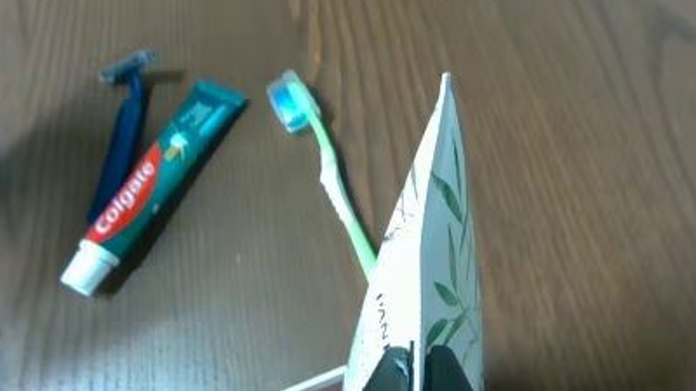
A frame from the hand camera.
Is the red-green toothpaste tube more than 10 millimeters in width? Reply YES or NO.
YES
How should the red-green toothpaste tube at pixel x=207, y=110 be displaced, using the camera's left/right, up/down and forward/back directions, so that it sits where the toothbrush at pixel x=289, y=94 is?
50 millimeters to the right / 10 millimeters up / 4 millimeters forward
